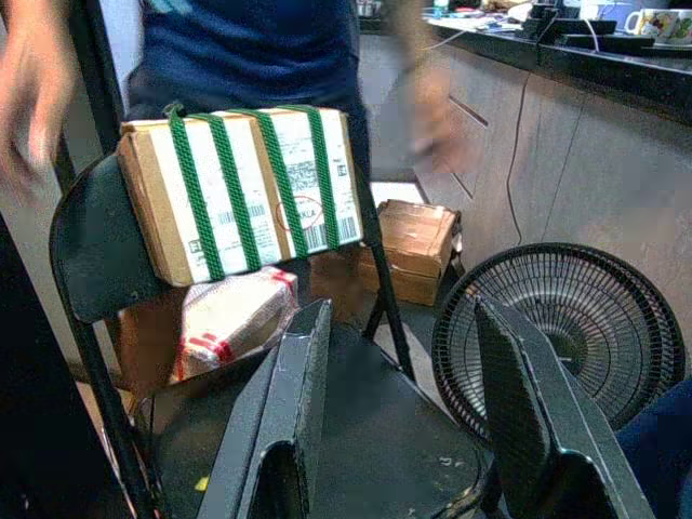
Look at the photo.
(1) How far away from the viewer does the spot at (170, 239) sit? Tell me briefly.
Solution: The camera is separated from the spot at (170, 239) by 41 centimetres.
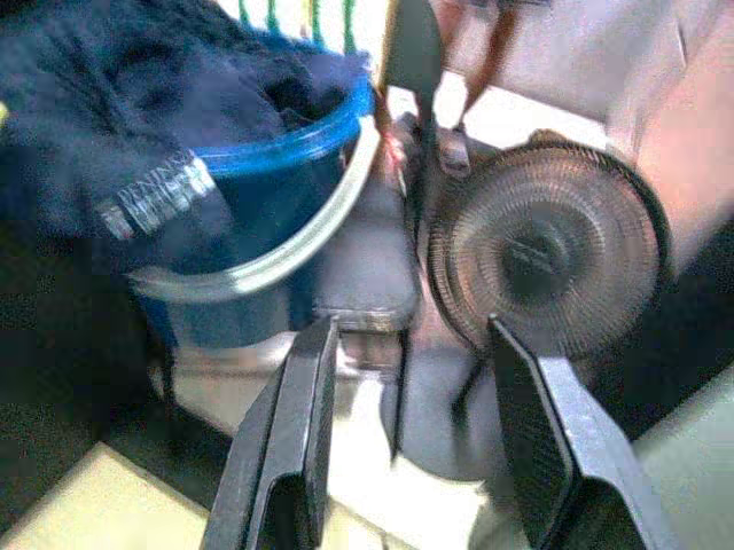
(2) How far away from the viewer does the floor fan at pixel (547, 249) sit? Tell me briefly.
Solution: The camera is separated from the floor fan at pixel (547, 249) by 63 centimetres.
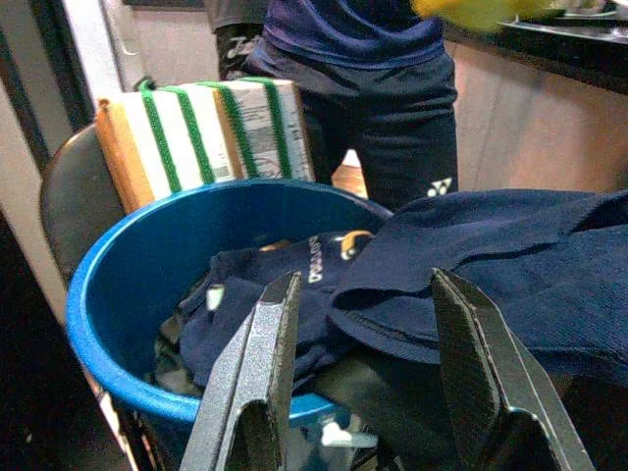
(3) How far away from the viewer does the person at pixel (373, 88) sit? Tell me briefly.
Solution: The camera is separated from the person at pixel (373, 88) by 63 centimetres.
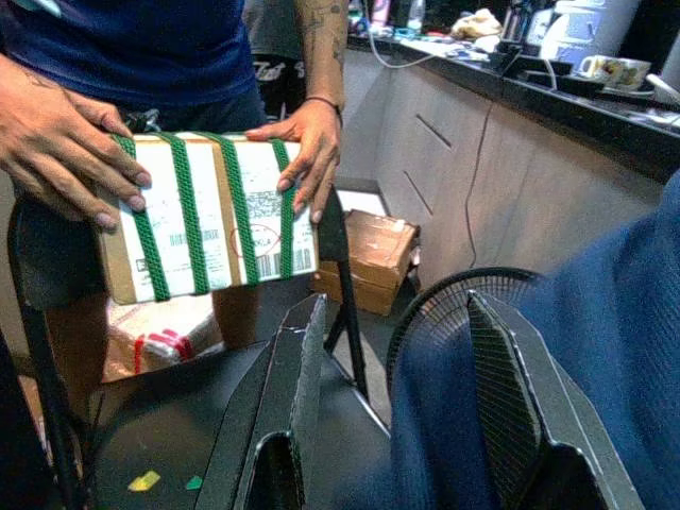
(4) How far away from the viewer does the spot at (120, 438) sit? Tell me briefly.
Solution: The camera is separated from the spot at (120, 438) by 53 centimetres.
